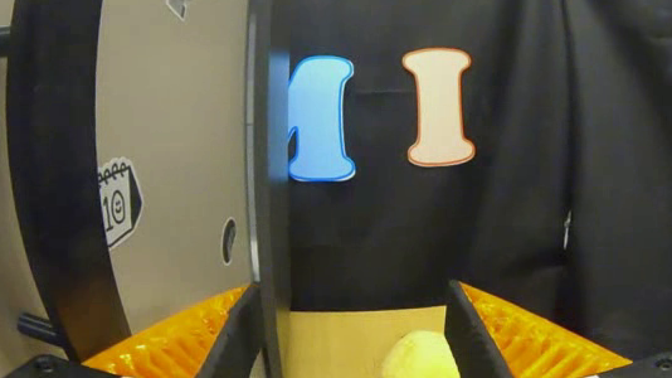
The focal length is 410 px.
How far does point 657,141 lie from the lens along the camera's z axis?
598mm

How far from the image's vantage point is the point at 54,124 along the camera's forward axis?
0.344 ft

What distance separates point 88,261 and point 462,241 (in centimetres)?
82.3

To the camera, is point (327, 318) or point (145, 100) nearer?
point (145, 100)

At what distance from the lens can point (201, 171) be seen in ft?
0.836

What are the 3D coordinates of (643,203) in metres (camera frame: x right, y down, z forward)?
(0.619, 0.065, 0.635)

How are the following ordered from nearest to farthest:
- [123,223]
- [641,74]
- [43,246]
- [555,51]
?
[43,246] < [123,223] < [641,74] < [555,51]

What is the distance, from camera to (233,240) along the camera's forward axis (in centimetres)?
32.7

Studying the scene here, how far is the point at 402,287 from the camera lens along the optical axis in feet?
2.846

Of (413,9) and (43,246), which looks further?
(413,9)

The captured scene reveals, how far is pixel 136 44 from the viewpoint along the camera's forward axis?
157 mm

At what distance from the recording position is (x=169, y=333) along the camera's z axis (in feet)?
0.375

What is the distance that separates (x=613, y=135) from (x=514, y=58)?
0.302 m

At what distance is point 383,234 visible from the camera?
33.00 inches

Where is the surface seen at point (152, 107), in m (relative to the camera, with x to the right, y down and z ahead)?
(-0.093, -0.043, 0.183)

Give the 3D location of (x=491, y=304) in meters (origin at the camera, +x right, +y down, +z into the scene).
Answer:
(0.054, 0.048, 0.129)

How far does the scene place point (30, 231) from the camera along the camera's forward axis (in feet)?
0.317

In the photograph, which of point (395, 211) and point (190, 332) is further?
point (395, 211)

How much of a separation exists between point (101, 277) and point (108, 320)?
0.81 inches

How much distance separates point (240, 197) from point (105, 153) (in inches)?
7.79

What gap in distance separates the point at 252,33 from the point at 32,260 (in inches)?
11.46

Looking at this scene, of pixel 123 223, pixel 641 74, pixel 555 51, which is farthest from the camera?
pixel 555 51

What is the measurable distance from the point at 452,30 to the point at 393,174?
0.383 metres
